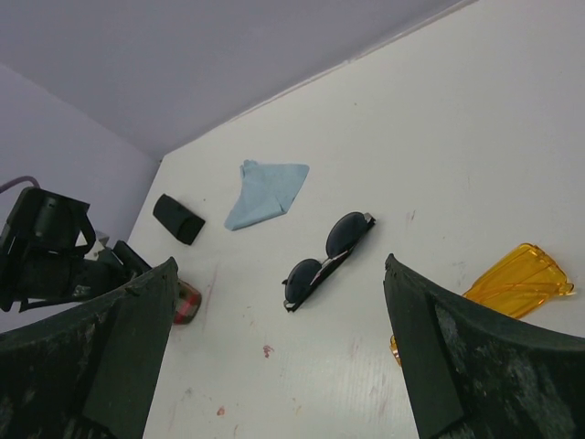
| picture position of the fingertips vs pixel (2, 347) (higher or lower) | higher |
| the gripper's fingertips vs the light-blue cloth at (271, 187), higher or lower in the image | lower |
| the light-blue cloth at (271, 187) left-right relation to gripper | left |
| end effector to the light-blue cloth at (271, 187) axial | 32.6 centimetres |
